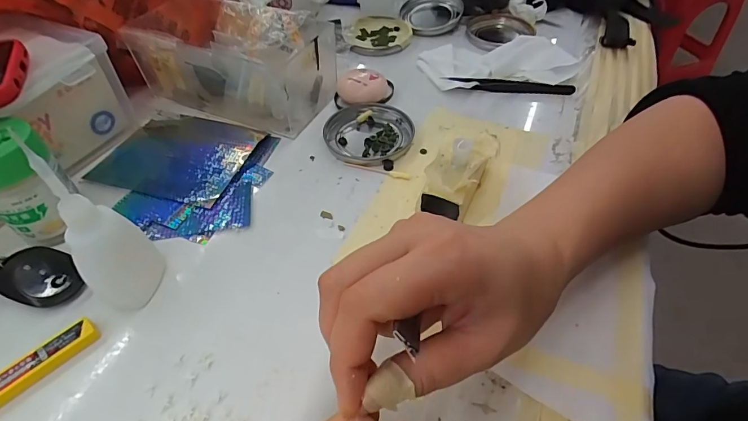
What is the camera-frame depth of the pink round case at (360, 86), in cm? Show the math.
Opposite edges: (334, 97), (394, 89)
Real size across the view ≈ 6.0 cm
Size in the image = √((394 - 334)² + (97 - 89)²) = 61 px
Focal length ≈ 420 px
Depth = focal length × real size / size in the image = 420 × 6.0 / 61 = 41.3 cm
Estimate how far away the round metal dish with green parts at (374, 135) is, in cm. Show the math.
Opposite edges: (322, 133), (415, 133)
Real size across the view ≈ 8.3 cm
Size in the image = 415 - 322 = 93 px
Depth = focal length × real size / size in the image = 420 × 8.3 / 93 = 37.5 cm
